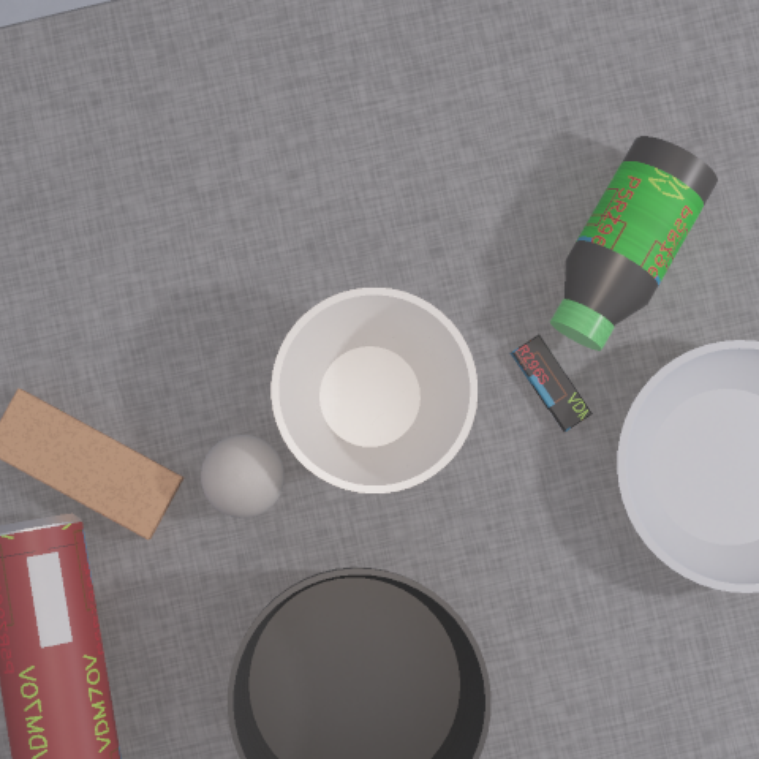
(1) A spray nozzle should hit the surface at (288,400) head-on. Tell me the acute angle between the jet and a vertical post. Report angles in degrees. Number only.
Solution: 70
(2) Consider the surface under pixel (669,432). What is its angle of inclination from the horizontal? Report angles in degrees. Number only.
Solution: 1
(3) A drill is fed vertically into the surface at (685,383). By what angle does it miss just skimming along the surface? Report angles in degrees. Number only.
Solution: 42
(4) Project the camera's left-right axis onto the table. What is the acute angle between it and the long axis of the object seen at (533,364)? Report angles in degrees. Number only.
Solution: 57
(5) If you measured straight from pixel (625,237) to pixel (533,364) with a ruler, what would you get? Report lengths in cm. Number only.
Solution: 8.2
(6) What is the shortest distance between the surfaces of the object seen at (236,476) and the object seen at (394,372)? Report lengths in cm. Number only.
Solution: 1.5
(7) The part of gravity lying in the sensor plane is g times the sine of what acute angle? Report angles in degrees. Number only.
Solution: 5
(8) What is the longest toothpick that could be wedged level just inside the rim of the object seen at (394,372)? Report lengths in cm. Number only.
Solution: 9.4
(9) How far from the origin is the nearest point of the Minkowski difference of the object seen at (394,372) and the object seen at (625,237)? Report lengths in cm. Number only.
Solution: 5.4
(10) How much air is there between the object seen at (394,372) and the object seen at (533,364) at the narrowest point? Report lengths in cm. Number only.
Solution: 4.2
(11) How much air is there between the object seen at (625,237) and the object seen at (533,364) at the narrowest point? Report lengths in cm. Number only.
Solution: 0.9
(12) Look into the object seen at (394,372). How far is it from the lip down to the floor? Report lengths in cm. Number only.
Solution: 5.0
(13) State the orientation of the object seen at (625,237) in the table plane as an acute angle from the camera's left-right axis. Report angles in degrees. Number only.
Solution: 60
